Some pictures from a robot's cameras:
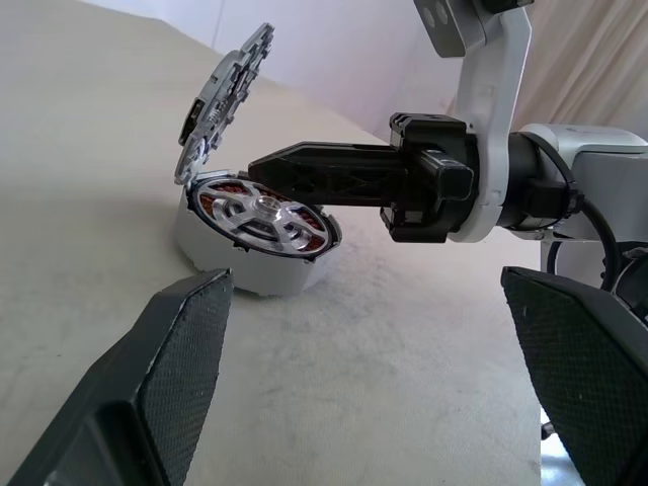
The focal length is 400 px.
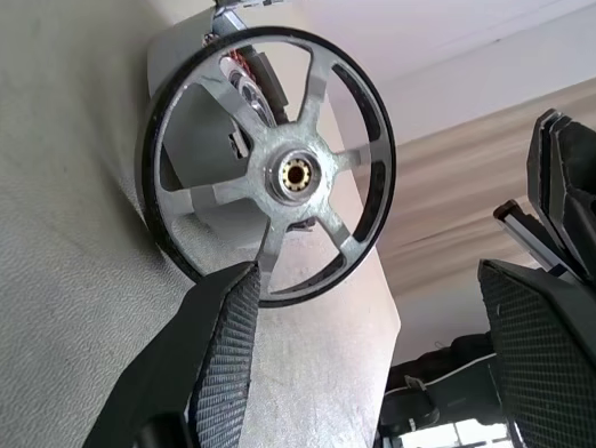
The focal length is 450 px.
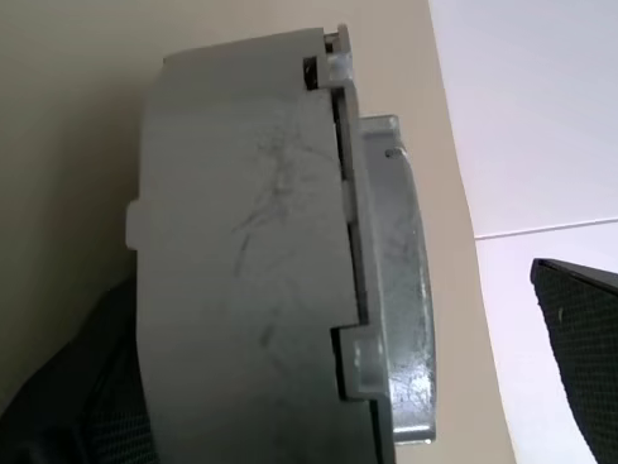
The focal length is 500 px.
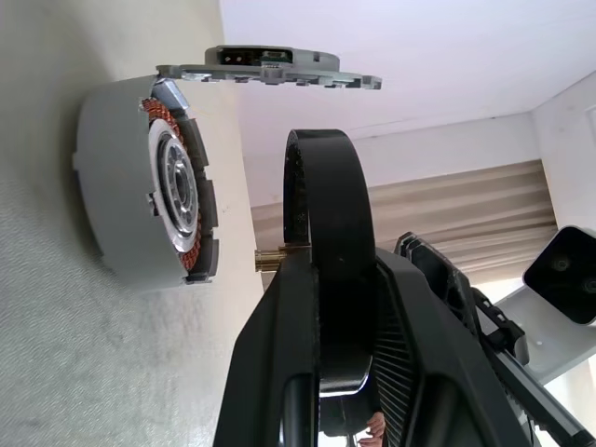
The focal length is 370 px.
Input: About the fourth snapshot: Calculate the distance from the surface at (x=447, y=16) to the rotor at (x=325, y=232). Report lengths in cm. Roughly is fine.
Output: 108
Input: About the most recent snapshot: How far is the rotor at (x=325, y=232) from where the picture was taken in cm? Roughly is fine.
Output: 8
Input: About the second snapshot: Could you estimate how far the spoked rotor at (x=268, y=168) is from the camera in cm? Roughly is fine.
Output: 13
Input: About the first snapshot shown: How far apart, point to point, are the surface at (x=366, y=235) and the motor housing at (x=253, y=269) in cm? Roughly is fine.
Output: 15
